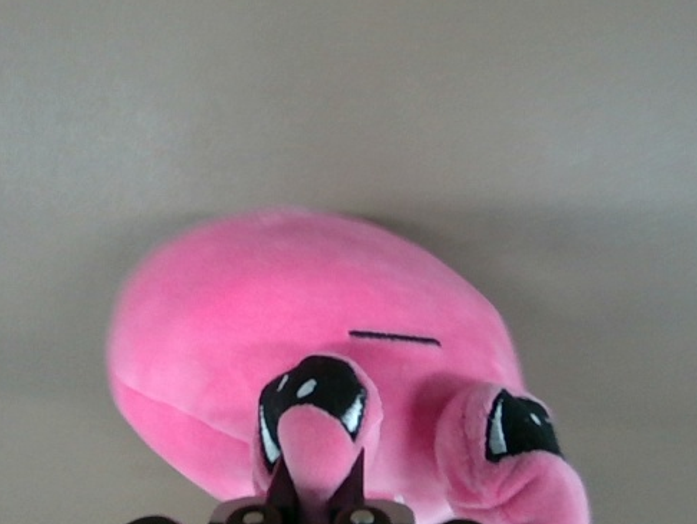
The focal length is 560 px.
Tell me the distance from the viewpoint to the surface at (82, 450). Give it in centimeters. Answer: 33.8 cm.
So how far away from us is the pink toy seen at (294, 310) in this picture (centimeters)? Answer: 23.7 cm.
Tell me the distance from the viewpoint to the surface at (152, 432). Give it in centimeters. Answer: 25.8 cm.
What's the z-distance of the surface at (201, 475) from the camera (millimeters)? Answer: 238 mm.
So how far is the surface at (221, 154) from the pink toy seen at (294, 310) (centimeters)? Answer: 12.8 cm.
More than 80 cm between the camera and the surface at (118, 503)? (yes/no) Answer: No.
